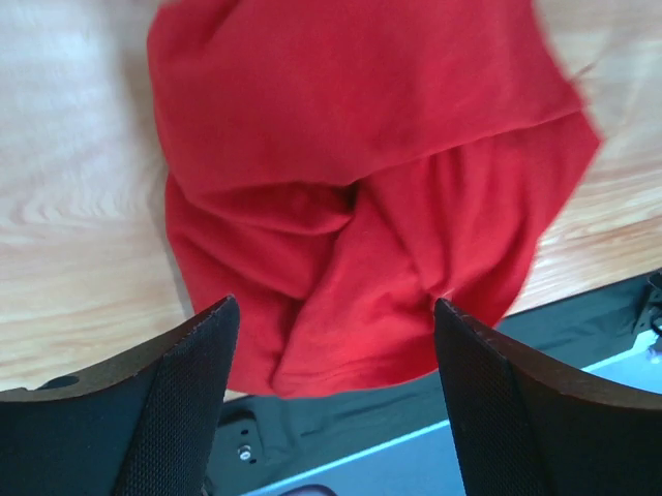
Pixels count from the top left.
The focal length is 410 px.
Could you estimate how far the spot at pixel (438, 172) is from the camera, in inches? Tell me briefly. It's roughly 7.9 inches from the lens.
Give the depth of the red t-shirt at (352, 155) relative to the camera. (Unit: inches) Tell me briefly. About 7.3 inches.
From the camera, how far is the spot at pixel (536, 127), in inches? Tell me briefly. Maybe 8.2 inches.
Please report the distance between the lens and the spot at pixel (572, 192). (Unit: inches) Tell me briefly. 9.0 inches or so.
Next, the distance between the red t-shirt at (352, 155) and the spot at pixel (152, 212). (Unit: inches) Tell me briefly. Straight line: 4.3 inches.
